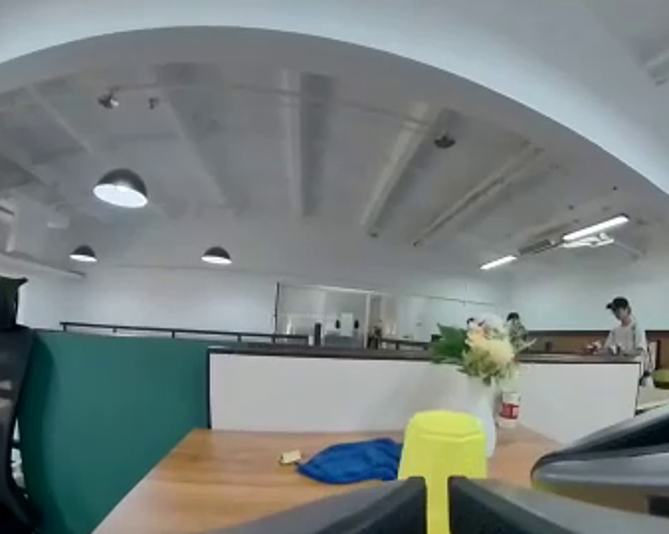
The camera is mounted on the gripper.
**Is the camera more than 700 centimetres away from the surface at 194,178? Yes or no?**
No

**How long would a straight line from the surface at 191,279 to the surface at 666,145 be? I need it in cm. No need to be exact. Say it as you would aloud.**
Six hundred sixty-two centimetres

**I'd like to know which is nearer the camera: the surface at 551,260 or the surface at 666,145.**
The surface at 666,145

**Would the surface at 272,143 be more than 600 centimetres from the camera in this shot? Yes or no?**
No

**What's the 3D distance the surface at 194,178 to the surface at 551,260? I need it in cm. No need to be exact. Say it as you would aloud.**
Six hundred eleven centimetres

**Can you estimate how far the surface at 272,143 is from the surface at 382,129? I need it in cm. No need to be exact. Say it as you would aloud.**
One hundred forty-one centimetres

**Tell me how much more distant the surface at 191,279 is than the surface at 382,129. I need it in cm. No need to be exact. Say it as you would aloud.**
Two hundred nineteen centimetres

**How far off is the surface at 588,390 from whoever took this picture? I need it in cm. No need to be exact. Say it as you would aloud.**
Eighty-three centimetres

